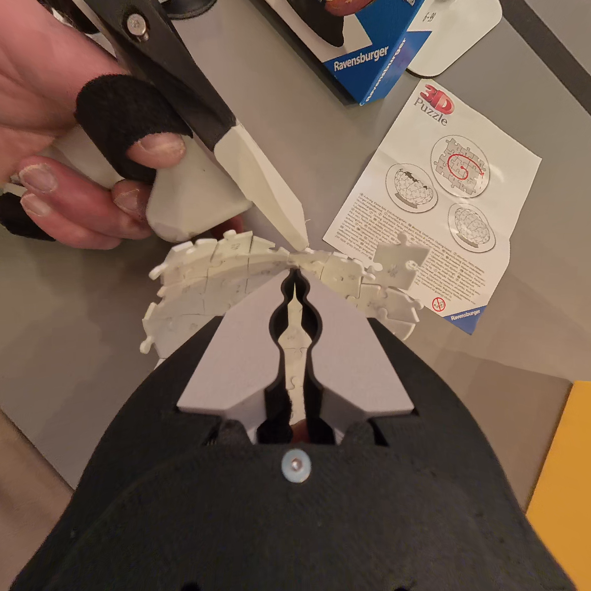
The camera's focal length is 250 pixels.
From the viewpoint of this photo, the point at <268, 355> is 8 centimetres away.
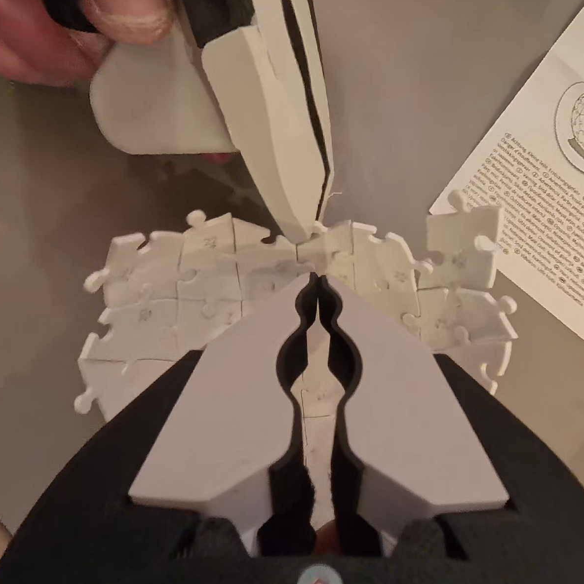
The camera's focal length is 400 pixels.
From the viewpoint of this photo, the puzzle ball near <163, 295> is 14 centimetres away.
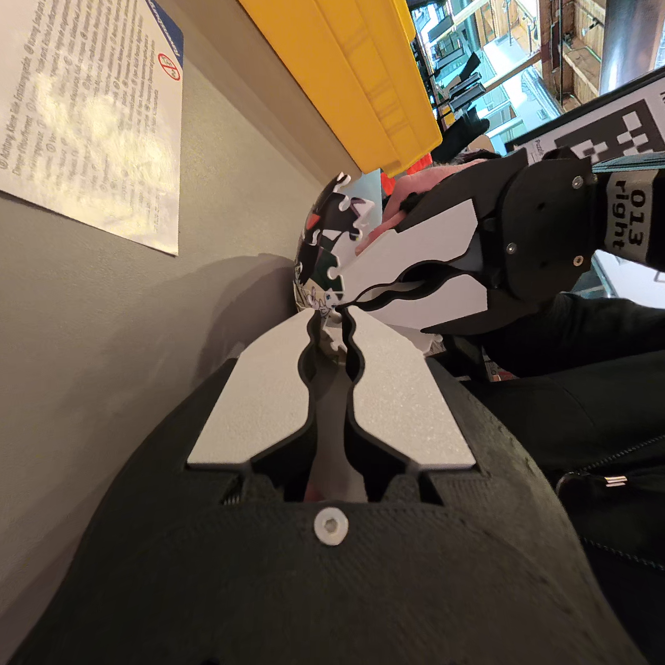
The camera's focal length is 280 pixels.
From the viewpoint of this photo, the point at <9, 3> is 10 centimetres away.
